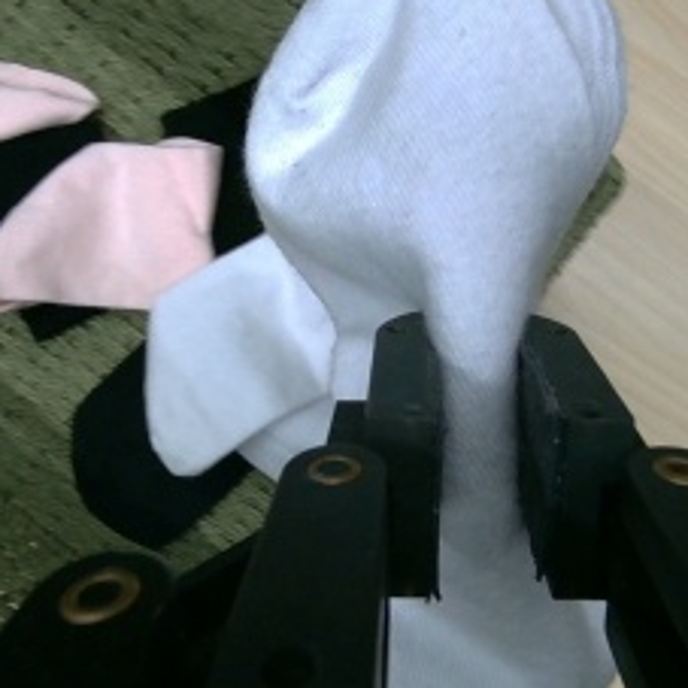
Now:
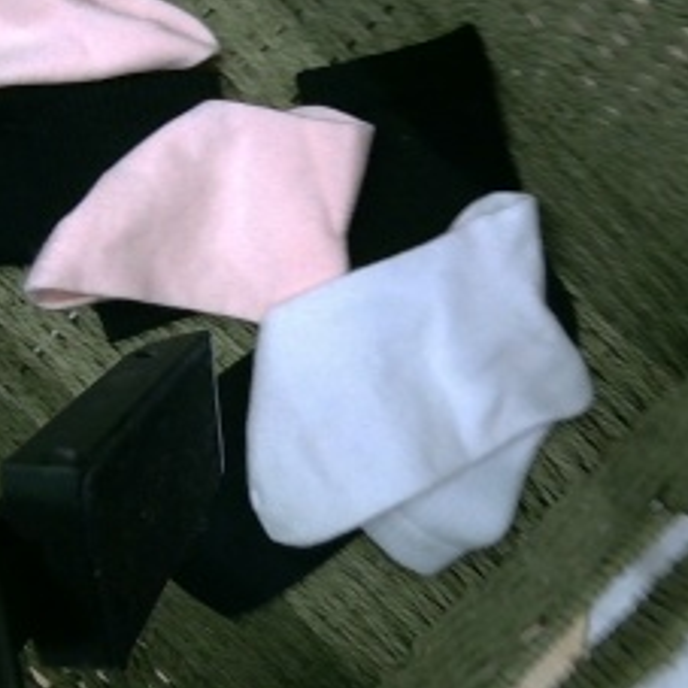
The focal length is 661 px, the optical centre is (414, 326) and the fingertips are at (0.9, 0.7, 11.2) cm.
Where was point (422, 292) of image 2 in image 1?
[273, 267]
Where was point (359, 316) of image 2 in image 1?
[224, 292]
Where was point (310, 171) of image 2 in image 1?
[175, 187]
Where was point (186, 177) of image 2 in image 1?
[79, 204]
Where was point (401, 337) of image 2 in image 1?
[257, 304]
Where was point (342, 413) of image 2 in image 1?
[214, 366]
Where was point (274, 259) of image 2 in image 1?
[155, 258]
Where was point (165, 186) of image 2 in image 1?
[62, 213]
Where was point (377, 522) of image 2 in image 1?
[249, 446]
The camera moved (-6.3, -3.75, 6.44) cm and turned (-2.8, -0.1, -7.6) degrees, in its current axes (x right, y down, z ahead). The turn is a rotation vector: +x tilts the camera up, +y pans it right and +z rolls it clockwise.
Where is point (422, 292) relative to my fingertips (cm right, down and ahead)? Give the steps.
Match in image 1: (273, 267)
Lens distortion: small
Without the rotation = (273, 267) rotated by (2.8, 0.1, 7.6) degrees = (285, 216)
Disparity in x = 285 - 422 = -137 px
Pixels from centre = 285 - 414 = -129 px
Depth = (focal length * move right - pixels from centre * move ahead) / disparity = (661 * (-6.3) - (-129) * 6.44) / (-137) = (-4164.3 - (-830.76)) / (-137) = -3333.54 / (-137) = 24.3 cm
Right of the camera = (x - centre x) * depth / focal length = (422 - 414) * 24.3 / 661 = 0.3 cm
Down from the camera = (y - centre y) * depth / focal length = (292 - 326) * 24.3 / 661 = -1.2 cm
Offset = (right, down, depth) - fingertips = (0.3, -1.2, 24.3) - (0.9, 0.7, 11.2) = (-0.6, -1.9, 13.1) cm
Between the fingers? no
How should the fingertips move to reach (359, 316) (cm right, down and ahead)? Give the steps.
Match in image 1: (224, 292)
Lens distortion: small
Without the rotation = (224, 292) rotated by (2.8, 0.1, 7.6) degrees = (233, 235)
Disparity in x = 233 - 359 = -126 px
Pixels from centre = 233 - 414 = -181 px
Depth = (focal length * move right - pixels from centre * move ahead) / disparity = (661 * (-6.3) - (-181) * 6.44) / (-126) = (-4164.3 - (-1165.64)) / (-126) = -2998.66 / (-126) = 23.8 cm
Right of the camera = (x - centre x) * depth / focal length = (359 - 414) * 23.8 / 661 = -2.0 cm
Down from the camera = (y - centre y) * depth / focal length = (316 - 326) * 23.8 / 661 = -0.4 cm
Offset = (right, down, depth) - fingertips = (-2.0, -0.4, 23.8) - (0.9, 0.7, 11.2) = (-2.9, -1.1, 12.6) cm
Between the fingers? no
